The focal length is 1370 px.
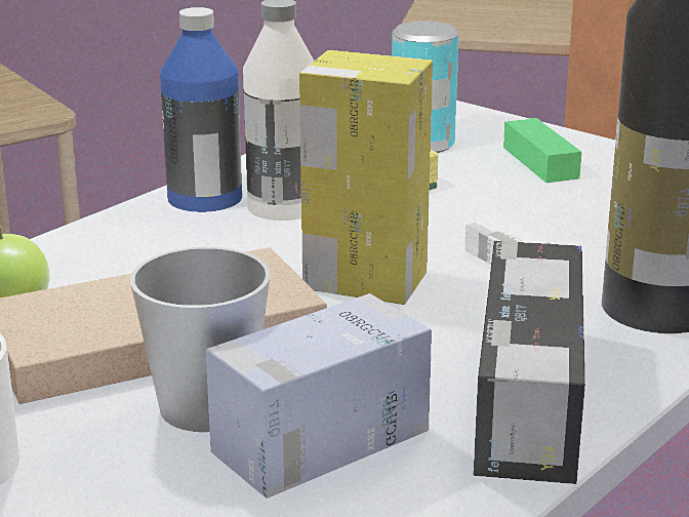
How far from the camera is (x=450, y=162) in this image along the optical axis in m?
1.36

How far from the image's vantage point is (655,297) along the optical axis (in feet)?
3.36

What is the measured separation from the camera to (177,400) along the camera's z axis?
90.0cm

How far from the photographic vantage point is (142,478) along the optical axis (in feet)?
2.83

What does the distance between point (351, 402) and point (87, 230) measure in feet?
1.44

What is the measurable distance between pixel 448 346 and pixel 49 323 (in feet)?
0.96

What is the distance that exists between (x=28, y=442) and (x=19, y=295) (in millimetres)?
164

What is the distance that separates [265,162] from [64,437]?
385 mm

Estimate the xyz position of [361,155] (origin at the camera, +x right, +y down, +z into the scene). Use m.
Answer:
(0.013, -0.078, 1.038)

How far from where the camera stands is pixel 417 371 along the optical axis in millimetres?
885

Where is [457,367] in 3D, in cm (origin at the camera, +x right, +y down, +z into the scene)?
(8.2, 7.9, 98.9)

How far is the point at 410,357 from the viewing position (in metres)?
0.88

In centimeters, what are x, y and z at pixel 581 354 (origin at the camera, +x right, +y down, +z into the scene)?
(14.9, 6.0, 85.8)

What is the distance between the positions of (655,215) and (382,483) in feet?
0.99

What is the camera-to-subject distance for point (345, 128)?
1033 millimetres

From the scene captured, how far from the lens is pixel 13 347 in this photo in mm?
956

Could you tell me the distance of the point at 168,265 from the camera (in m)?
0.93
